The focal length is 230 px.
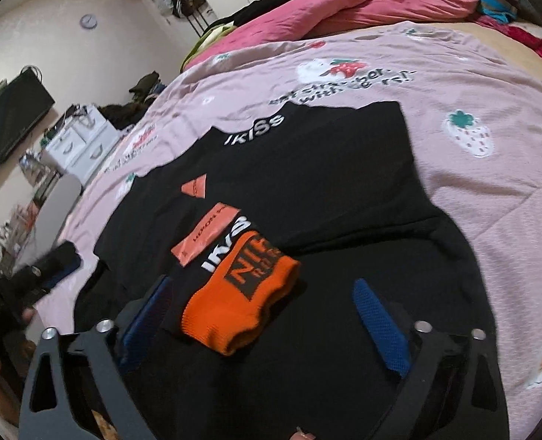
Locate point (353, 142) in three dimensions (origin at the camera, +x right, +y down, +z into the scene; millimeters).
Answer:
(77, -72, 195)

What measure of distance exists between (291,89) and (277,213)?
0.938 feet

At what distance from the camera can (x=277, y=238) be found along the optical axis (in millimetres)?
171

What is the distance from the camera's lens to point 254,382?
11.2 centimetres

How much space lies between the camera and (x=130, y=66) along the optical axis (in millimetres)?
1775

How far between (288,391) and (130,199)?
0.344 meters

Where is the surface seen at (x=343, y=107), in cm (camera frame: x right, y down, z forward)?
(8.9, -13.7, 24.5)

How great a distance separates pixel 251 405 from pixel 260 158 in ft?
0.767

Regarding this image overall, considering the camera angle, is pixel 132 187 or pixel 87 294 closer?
pixel 87 294

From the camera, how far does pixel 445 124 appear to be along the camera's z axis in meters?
0.176

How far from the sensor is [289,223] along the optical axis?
0.576ft

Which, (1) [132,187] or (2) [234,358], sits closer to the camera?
(2) [234,358]

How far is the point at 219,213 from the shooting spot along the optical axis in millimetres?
209

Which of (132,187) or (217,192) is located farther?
(132,187)

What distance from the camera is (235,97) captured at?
1.430ft

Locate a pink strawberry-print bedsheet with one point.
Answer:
(470, 83)

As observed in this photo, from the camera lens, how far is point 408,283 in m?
0.113

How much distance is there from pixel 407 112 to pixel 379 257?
0.188 meters
